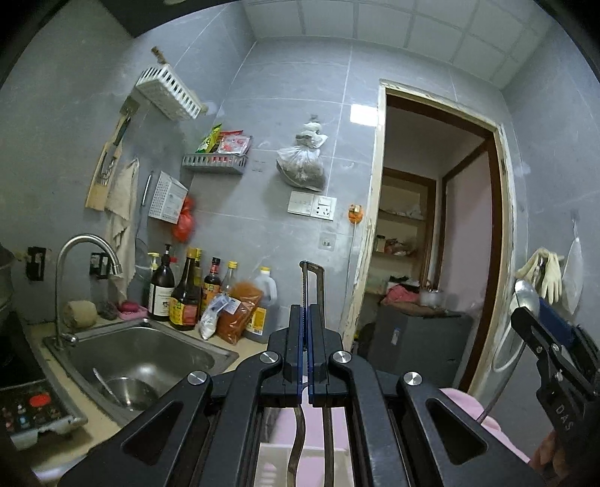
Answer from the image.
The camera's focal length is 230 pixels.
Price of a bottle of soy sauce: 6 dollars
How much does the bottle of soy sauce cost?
6 dollars

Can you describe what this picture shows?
A wide-angle view of a small grey-tiled kitchen with a metal sink, a row of bottles on the counter, an open doorway and black gripper jaws in the foreground.

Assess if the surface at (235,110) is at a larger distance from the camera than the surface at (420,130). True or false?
false

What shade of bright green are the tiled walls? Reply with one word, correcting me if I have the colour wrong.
Grey

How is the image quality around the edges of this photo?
The corners are dark and the view is curved, as if taken through a wide-angle lens.

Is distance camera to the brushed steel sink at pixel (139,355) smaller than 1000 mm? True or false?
true

